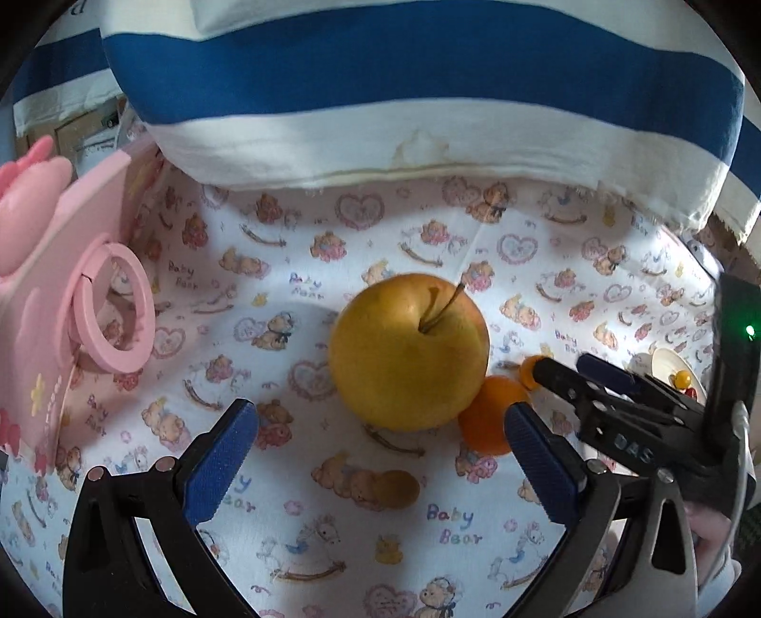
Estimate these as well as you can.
Measured across, the yellow apple comes to 8 centimetres.
Comparing the small orange near (482,421) and the yellow apple, the more distant object is the small orange.
